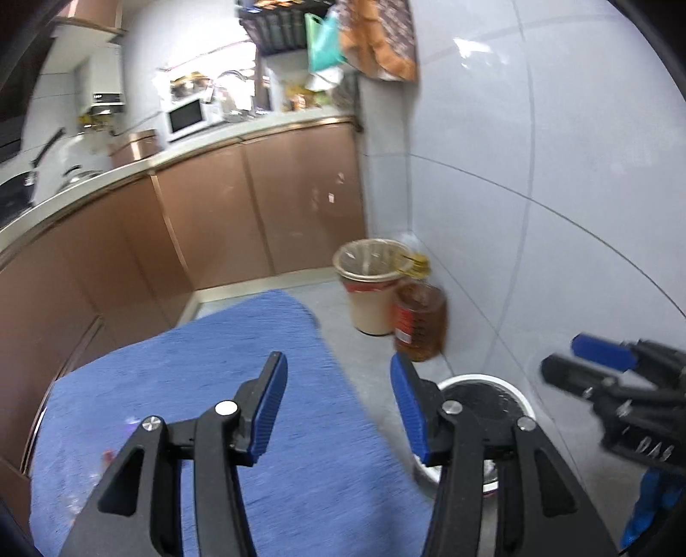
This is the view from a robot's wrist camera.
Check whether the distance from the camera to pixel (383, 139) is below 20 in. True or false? false
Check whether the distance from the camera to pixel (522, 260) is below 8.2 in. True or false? false
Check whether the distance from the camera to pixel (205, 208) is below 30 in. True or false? false
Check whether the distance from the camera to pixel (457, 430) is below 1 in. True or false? false
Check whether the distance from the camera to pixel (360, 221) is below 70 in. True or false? true
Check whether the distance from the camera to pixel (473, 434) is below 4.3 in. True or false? true
